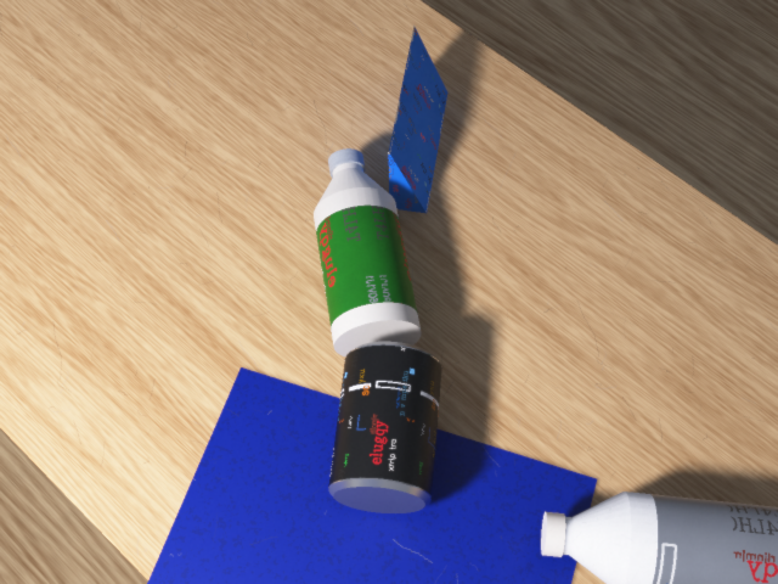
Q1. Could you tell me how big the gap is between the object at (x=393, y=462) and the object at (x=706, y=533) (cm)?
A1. 8.1

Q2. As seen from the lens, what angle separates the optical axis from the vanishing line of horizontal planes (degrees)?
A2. 63

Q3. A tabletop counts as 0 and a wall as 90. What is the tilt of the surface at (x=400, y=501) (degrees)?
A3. 90

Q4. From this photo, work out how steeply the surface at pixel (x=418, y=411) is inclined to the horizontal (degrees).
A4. 39

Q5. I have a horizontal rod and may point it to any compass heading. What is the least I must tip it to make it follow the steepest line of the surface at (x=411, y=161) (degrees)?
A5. 69

